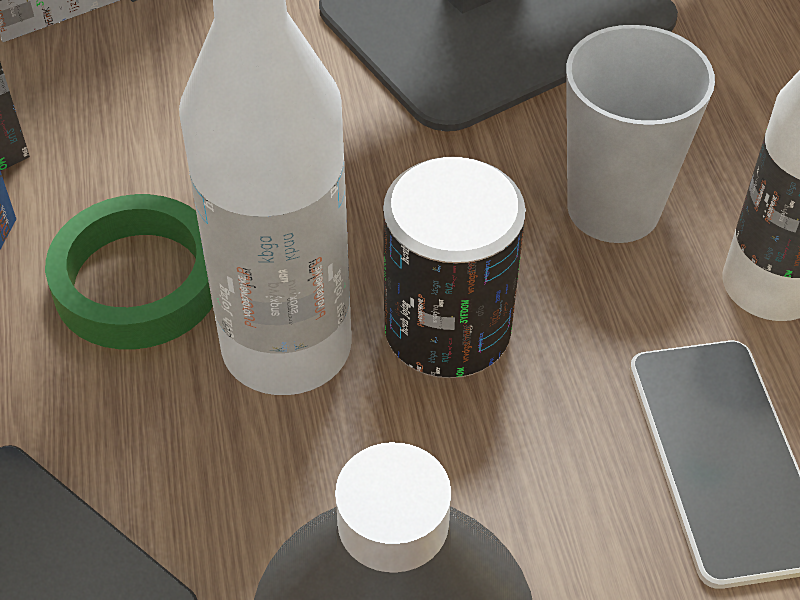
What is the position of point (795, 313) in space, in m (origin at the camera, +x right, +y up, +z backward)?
(0.232, -0.008, -0.759)

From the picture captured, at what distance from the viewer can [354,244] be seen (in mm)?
800

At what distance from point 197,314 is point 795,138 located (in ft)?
1.13

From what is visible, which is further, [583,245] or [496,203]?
[583,245]

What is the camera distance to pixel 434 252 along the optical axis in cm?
65.3

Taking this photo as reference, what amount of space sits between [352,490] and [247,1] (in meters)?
0.27

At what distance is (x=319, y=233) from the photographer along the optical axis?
63.7 centimetres

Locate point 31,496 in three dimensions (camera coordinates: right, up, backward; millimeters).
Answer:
(-193, -103, -679)

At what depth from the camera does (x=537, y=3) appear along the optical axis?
0.93 meters

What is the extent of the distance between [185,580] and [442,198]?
23.6cm

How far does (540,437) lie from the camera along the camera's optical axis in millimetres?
713

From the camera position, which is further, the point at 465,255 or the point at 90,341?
the point at 90,341

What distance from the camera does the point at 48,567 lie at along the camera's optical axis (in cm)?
65.4

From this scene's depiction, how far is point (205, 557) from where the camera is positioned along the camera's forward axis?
0.67 metres

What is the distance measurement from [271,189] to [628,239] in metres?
0.28

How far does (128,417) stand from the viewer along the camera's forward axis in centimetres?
72.0

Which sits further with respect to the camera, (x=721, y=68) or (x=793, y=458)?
(x=721, y=68)

